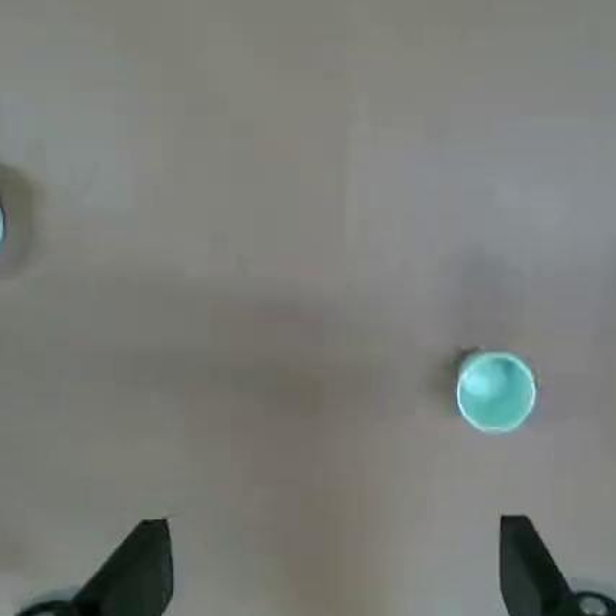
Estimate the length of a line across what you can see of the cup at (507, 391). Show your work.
True size ≈ 8.6 cm
Edges: (456, 391), (537, 391)
Apparent size = 537 - 456 = 81 px
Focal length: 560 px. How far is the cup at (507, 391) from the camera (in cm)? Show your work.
Depth = focal length · true size / apparent size = 560 · 8.6 / 81 = 59.5 cm
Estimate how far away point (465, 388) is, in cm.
62.2
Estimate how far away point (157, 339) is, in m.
0.645
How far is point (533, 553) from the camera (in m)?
0.118
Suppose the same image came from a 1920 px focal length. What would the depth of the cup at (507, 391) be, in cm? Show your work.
Depth = focal length · true size / apparent size = 1920 · 8.6 / 81 = 203.9 cm
